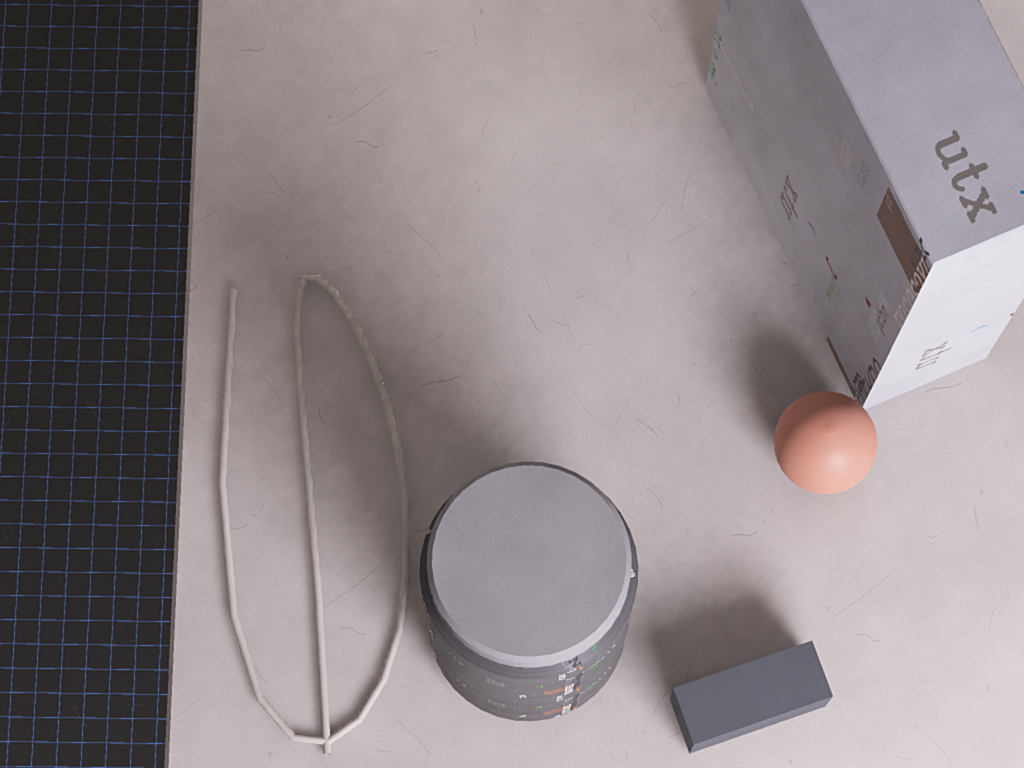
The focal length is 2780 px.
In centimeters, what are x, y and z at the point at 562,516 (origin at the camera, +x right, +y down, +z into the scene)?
(1.9, 4.9, 102.2)

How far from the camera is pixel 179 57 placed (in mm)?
2007

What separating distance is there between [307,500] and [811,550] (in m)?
0.212

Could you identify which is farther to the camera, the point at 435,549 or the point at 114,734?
the point at 114,734

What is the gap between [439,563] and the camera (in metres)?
1.018

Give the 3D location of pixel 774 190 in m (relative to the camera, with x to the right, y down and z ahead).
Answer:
(0.110, -0.081, 1.164)

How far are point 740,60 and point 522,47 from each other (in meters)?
0.128

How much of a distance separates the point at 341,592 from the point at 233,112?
218 millimetres

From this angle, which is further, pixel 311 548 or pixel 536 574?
pixel 311 548

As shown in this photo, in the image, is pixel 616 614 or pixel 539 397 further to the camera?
pixel 539 397

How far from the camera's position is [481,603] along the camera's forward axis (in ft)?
3.328

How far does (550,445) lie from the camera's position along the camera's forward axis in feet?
3.852

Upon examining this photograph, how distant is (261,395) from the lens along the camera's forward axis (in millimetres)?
1180

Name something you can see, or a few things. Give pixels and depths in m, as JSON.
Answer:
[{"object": "jar", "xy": [528, 590], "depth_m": 1.016}, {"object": "ball", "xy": [825, 442], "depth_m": 1.131}]

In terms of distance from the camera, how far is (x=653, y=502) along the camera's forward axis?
116.8 cm

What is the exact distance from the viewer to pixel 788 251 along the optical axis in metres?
1.186

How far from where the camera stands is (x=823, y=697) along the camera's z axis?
111.7 cm

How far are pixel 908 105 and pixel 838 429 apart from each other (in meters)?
0.185
